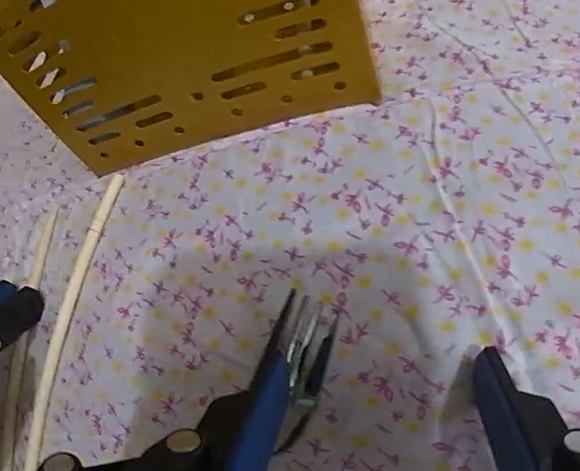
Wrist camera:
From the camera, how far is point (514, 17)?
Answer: Somewhere near 17.3 cm.
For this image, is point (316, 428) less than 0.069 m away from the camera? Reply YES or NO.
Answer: NO
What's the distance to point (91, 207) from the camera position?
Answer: Maybe 20.8 cm.
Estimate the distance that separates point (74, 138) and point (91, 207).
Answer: It comes to 3.5 cm.
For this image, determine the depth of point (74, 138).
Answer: It's about 19.3 cm away.
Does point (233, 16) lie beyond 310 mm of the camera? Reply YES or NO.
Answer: NO
